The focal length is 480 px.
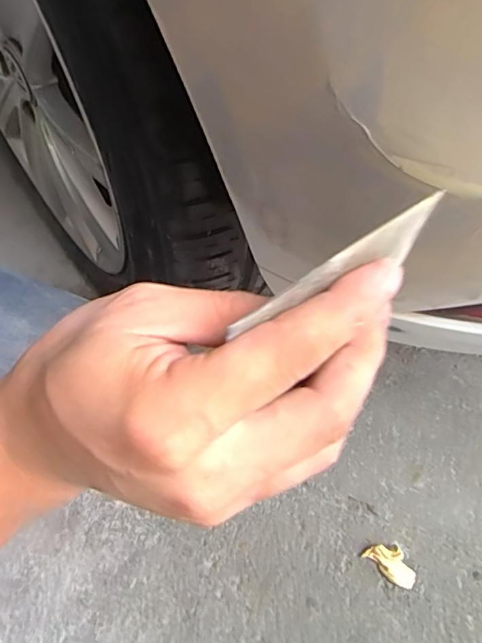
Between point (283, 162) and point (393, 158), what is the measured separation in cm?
4.6

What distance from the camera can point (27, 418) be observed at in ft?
0.52

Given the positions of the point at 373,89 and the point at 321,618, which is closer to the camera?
the point at 373,89

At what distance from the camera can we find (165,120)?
26.9 cm

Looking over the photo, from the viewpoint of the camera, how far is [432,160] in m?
0.16

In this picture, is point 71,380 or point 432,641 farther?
point 432,641

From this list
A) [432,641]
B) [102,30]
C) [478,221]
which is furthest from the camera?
[432,641]

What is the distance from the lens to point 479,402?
55.8 cm

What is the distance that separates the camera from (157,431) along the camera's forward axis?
0.13 m

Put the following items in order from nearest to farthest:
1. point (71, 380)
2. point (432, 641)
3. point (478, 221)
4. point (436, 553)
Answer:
point (71, 380) < point (478, 221) < point (432, 641) < point (436, 553)

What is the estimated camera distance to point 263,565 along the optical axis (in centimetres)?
46.0

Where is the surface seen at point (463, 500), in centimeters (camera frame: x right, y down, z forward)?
(23.1, 18.7, 49.5)

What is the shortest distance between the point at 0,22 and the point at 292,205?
36.9 centimetres

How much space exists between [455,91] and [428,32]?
0.72 inches

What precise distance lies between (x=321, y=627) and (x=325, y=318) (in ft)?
1.33

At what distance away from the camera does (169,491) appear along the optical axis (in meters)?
0.14

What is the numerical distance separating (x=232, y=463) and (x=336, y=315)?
55 millimetres

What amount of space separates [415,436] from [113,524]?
345mm

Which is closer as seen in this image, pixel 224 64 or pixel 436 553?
pixel 224 64

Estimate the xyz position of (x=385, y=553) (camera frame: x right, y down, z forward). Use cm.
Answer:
(14.0, 22.5, 45.4)

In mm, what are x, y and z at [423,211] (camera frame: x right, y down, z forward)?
(55, -33, 150)

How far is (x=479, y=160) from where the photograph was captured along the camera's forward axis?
15.4 cm

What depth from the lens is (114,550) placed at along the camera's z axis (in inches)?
18.71
